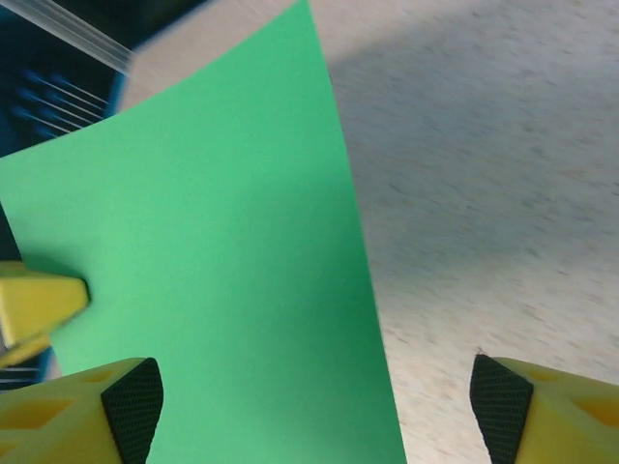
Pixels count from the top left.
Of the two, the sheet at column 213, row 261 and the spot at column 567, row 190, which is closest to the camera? The sheet at column 213, row 261
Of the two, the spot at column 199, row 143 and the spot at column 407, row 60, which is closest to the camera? The spot at column 199, row 143
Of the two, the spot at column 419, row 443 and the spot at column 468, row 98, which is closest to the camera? The spot at column 419, row 443
